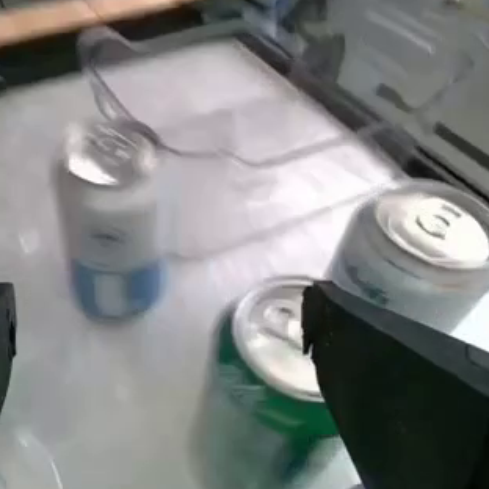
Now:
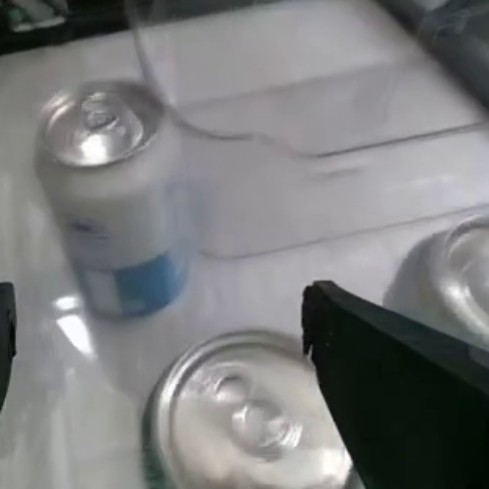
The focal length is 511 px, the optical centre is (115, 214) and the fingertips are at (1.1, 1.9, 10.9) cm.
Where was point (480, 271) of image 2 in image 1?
[407, 220]
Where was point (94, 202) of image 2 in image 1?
[117, 213]
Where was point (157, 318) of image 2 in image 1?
[151, 315]
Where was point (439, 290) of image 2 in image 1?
[388, 236]
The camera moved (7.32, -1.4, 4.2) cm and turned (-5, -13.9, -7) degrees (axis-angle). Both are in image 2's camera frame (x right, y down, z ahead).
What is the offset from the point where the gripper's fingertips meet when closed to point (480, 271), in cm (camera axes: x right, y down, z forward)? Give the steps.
In image 1: (407, 220)
Lens distortion: small
Without the rotation = (407, 220) rotated by (5, 13.9, 7) degrees = (601, 223)
Parallax in x = 601 - 480 = 121 px
Pixels from centre = 601 - 115 = 486 px
Depth = (focal length * move right - pixels from centre * move ahead) / parallax = (511 * 7.32 - 486 * 4.2) / 121 = (3740.52 - 2041.2) / 121 = 1699.32 / 121 = 14.0 cm
Right of the camera = (x - centre x) * depth / focal length = (480 - 115) * 14.0 / 511 = 10.0 cm
Down from the camera = (y - centre y) * depth / focal length = (271 - 214) * 14.0 / 511 = 1.6 cm
From the fingertips = (right, down, depth) - fingertips = (10.0, 1.6, 14.0) - (1.1, 1.9, 10.9) = (8.9, -0.3, 3.1) cm
Would the fingertips close on that exact spot? no
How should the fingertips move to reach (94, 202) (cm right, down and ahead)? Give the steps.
In image 1: (117, 213)
Lens distortion: small
Without the rotation = (117, 213) rotated by (5, 13.9, 7) degrees = (247, 175)
Parallax in x = 247 - 94 = 153 px
Pixels from centre = 247 - 115 = 132 px
Depth = (focal length * move right - pixels from centre * move ahead) / parallax = (511 * 7.32 - 132 * 4.2) / 153 = (3740.52 - 554.4) / 153 = 3186.12 / 153 = 20.8 cm
Right of the camera = (x - centre x) * depth / focal length = (94 - 115) * 20.8 / 511 = -0.9 cm
Down from the camera = (y - centre y) * depth / focal length = (202 - 214) * 20.8 / 511 = -0.5 cm
From the fingertips = (right, down, depth) - fingertips = (-0.9, -0.5, 20.8) - (1.1, 1.9, 10.9) = (-2.0, -2.4, 9.9) cm
Would the fingertips close on that exact spot? no
